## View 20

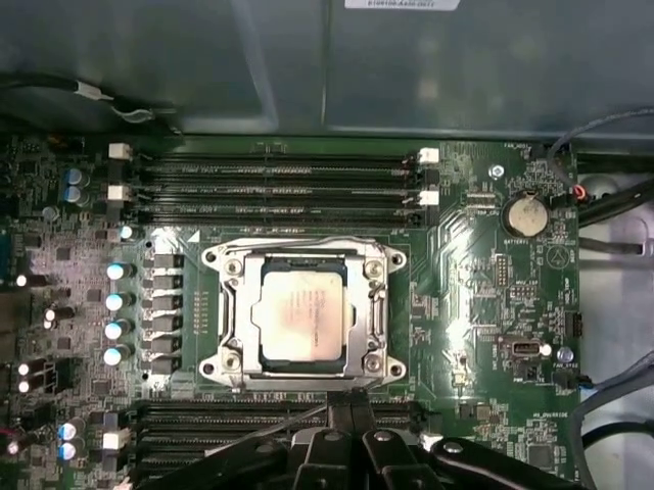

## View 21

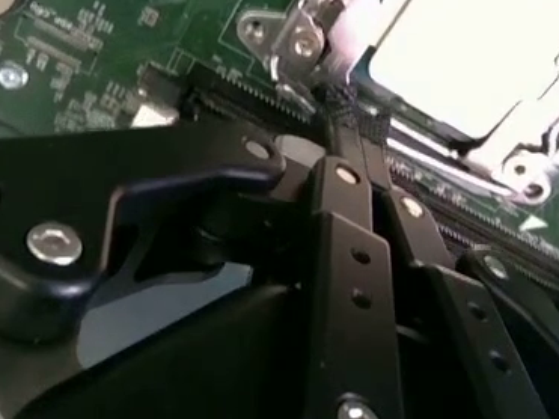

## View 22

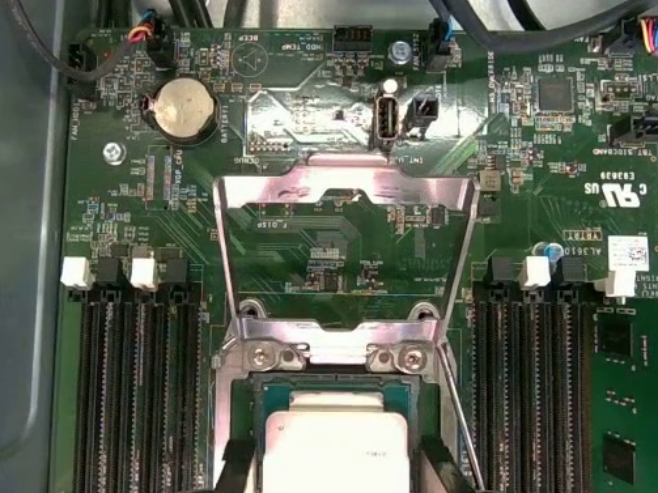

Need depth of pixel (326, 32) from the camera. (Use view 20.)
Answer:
120 millimetres
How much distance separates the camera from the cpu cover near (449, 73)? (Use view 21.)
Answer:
148 millimetres
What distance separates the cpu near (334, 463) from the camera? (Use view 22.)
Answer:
153 millimetres
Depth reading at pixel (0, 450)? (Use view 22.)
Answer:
139 millimetres
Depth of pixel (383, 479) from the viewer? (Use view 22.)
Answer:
153 millimetres
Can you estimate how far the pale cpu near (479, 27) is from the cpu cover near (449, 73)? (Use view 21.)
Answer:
13 millimetres
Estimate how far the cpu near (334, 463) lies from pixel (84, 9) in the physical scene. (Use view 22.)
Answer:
175 millimetres
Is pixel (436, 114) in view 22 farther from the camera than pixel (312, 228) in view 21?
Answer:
yep
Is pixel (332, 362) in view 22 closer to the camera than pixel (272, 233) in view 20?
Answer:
yep
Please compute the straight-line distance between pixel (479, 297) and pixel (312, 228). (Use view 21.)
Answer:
29 millimetres
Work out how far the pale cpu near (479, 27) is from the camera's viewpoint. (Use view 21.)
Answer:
141 millimetres
